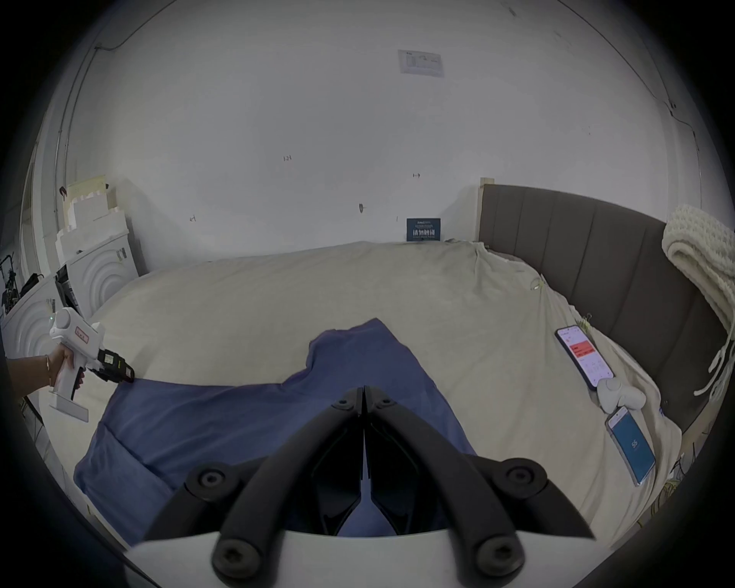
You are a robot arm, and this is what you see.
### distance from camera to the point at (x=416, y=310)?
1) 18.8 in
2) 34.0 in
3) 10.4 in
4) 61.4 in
1) 18.8 in

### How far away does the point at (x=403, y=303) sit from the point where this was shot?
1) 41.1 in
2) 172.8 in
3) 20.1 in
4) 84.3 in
3) 20.1 in

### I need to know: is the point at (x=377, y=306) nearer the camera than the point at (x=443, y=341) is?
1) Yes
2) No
2) No

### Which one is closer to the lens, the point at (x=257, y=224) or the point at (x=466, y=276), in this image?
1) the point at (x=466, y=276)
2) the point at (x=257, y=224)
1) the point at (x=466, y=276)

